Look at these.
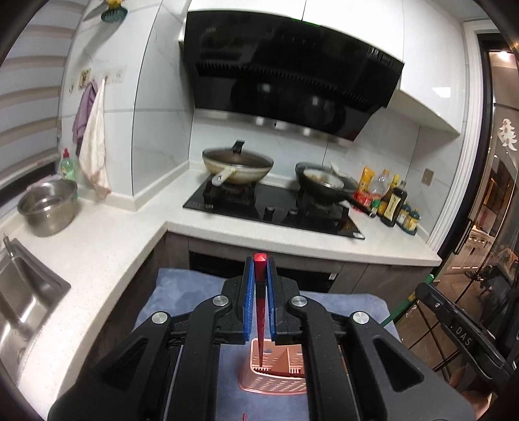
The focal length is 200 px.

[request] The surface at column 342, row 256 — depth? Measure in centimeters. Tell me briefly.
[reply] Maybe 67.9 cm.
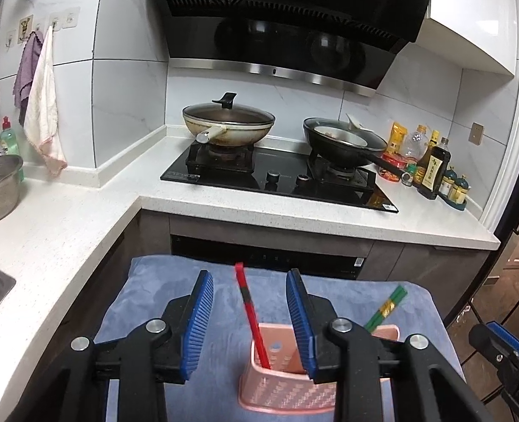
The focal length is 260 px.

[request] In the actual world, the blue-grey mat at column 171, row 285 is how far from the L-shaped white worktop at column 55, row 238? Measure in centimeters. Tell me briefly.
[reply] Close to 27.8 cm.
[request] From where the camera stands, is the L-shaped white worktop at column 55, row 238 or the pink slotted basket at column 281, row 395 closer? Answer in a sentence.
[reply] The pink slotted basket is in front.
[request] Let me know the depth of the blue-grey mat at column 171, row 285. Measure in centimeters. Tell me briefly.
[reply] Close to 47.3 cm.
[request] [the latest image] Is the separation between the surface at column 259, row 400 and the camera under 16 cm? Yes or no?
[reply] no
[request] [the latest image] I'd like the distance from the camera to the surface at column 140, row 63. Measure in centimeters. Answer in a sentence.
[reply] It's about 72.6 cm away.
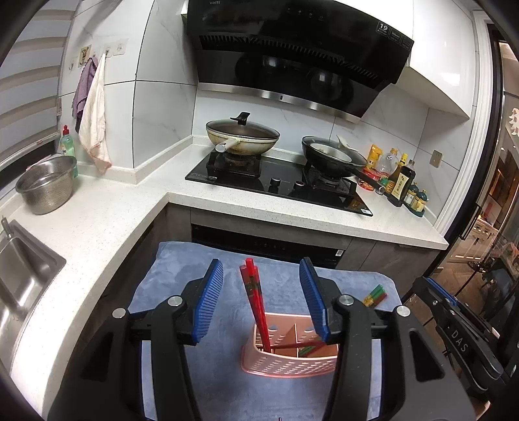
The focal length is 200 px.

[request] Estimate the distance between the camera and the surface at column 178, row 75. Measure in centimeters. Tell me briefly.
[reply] Depth: 67.2 cm.
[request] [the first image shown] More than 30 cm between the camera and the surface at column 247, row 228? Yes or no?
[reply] yes
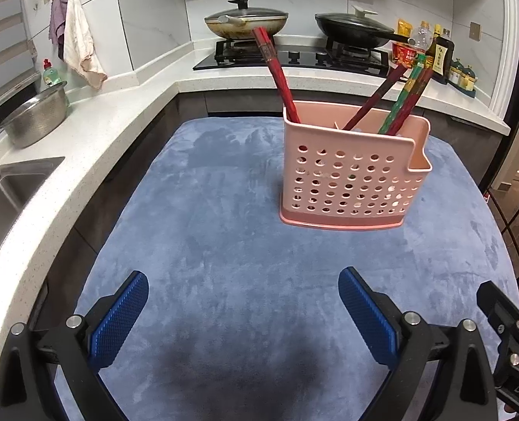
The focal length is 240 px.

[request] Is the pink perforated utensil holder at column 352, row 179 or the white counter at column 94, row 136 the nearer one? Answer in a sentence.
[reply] The pink perforated utensil holder is nearer.
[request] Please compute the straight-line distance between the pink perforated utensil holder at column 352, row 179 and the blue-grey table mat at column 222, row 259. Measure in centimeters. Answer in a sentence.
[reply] I get 17.8 cm.
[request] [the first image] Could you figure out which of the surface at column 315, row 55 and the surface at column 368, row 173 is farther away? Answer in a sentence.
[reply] The surface at column 368, row 173 is farther.
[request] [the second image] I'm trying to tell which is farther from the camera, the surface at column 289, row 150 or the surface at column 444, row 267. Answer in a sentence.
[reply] The surface at column 289, row 150, it's more distant.
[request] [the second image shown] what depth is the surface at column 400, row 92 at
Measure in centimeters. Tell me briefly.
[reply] 102.4 cm.
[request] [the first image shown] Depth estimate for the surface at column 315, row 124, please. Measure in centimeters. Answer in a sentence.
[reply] It's about 94.5 cm away.
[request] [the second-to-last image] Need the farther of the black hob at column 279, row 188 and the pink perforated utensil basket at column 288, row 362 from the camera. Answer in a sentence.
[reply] The black hob is deeper.
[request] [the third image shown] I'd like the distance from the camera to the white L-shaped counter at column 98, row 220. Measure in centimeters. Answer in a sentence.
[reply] The depth is 41.1 cm.
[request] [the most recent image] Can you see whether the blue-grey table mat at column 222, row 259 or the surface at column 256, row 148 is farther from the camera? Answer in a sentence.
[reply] The farther one is the surface at column 256, row 148.
